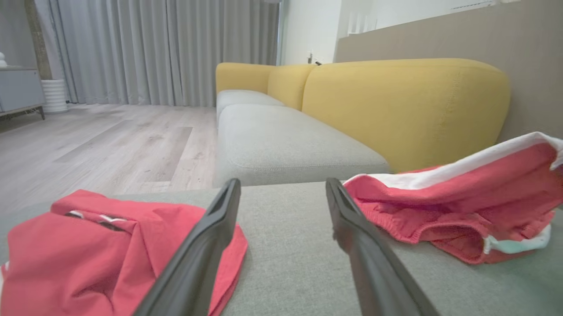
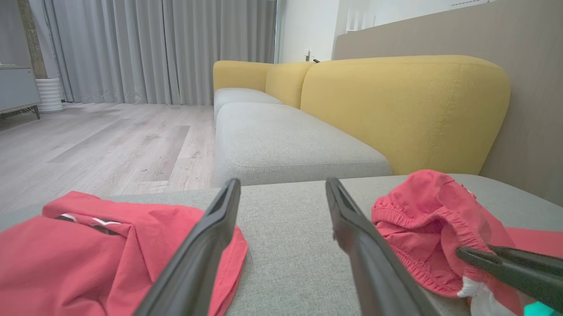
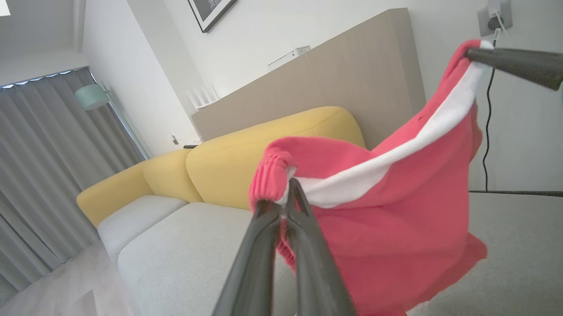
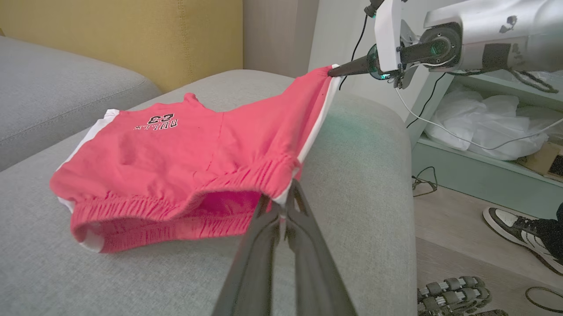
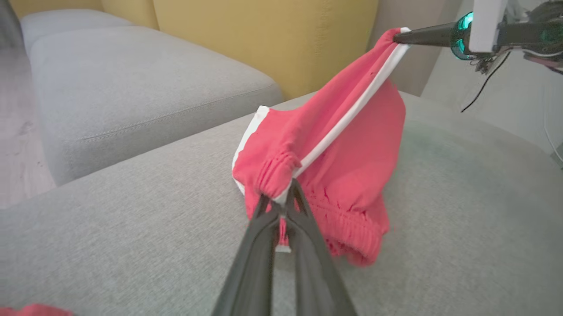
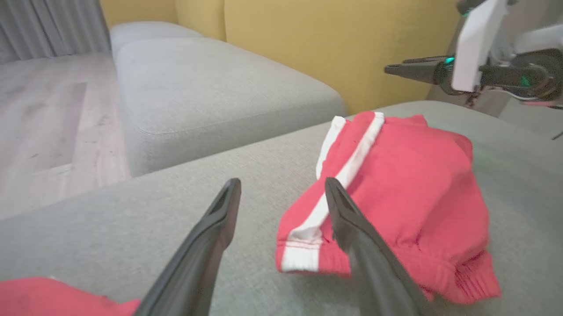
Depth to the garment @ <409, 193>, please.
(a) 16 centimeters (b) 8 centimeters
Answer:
a
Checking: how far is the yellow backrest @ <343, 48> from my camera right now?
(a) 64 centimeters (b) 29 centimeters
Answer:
a
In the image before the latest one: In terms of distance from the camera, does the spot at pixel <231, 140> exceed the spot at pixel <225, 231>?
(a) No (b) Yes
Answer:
b
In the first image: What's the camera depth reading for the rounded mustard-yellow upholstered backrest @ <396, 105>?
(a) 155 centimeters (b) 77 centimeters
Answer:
b
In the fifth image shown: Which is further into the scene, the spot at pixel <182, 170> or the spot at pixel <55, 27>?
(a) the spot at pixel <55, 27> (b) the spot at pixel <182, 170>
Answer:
a
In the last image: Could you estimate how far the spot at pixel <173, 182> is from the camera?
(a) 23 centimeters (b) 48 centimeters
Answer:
a
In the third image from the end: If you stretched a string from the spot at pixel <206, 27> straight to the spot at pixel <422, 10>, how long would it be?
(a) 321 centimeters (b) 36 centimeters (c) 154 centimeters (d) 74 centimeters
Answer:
d
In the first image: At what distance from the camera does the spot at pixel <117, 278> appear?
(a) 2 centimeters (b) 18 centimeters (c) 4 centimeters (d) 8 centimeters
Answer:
b
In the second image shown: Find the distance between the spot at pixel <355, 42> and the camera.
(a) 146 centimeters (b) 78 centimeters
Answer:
a
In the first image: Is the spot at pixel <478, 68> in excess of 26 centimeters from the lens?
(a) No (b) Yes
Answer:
b
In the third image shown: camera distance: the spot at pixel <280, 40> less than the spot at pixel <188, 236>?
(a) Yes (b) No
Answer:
b
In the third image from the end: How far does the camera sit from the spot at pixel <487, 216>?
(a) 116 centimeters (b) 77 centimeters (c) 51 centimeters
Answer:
b
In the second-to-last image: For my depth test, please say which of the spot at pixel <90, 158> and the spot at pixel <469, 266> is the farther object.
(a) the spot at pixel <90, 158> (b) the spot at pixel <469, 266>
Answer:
a
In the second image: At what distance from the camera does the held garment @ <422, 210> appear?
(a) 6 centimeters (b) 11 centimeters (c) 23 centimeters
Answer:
c
